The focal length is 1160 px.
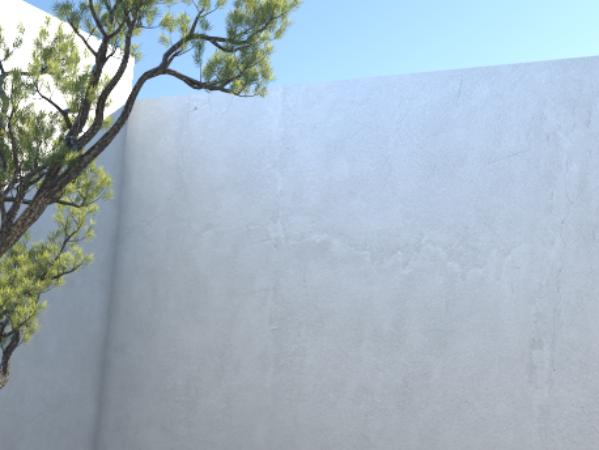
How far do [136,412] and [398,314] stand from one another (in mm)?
1619

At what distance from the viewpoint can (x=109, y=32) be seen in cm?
341

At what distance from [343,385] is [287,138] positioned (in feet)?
4.34

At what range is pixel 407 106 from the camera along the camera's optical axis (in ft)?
18.7

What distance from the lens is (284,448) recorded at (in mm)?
5666

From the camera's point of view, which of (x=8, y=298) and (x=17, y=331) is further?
(x=17, y=331)

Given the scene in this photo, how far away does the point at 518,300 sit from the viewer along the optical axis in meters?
5.21

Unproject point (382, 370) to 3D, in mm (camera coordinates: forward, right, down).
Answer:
(5478, 395, 690)

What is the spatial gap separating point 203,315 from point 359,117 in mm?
1302

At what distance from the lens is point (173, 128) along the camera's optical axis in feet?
21.0

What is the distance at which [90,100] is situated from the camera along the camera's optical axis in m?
3.39

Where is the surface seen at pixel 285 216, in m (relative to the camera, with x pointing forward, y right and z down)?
(5.93, -0.07, -0.04)

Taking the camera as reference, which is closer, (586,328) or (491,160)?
(586,328)

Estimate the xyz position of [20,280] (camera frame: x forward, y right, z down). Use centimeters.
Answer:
(336, -82, 16)

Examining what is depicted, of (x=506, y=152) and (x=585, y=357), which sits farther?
(x=506, y=152)

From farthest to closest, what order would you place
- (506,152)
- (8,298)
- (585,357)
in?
(506,152) → (585,357) → (8,298)

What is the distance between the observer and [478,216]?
539 centimetres

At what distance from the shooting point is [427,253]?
18.0 feet

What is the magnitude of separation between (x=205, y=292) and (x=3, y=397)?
1184 millimetres

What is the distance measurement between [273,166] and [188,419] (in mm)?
1384

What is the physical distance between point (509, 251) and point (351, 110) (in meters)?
1.13

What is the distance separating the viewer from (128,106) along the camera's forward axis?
3408 millimetres

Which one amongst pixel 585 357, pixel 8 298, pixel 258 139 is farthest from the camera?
pixel 258 139
